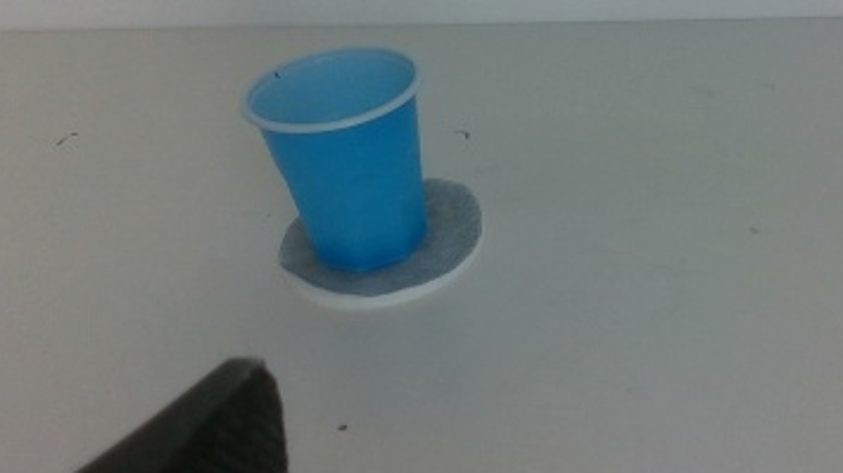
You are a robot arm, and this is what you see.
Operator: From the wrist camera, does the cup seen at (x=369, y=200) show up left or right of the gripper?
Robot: Hmm, left.
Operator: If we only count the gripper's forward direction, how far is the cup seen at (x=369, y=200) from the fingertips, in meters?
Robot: Around 0.288 m forward.
